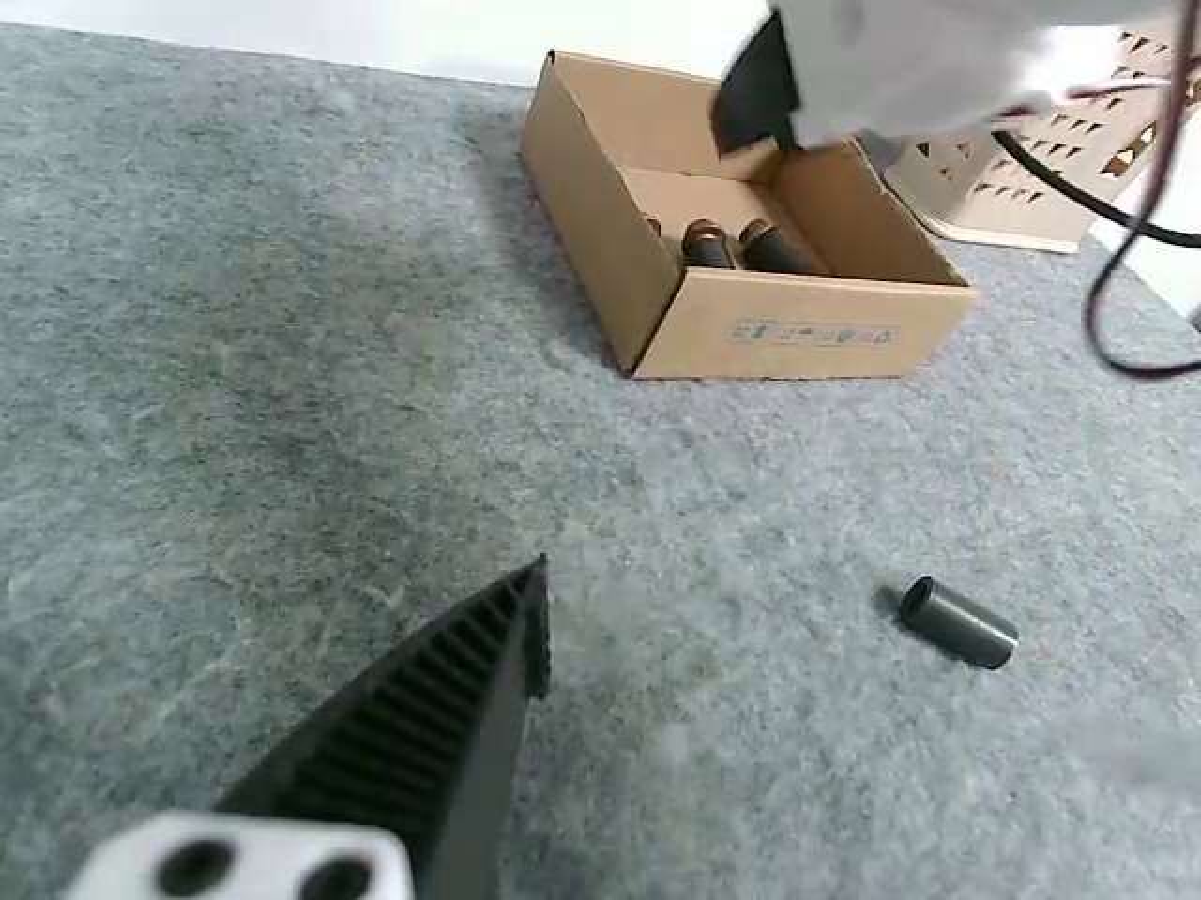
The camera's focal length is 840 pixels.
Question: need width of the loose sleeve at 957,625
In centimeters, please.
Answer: 1.9 centimeters

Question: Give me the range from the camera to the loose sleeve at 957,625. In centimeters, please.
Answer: 27.9 centimeters

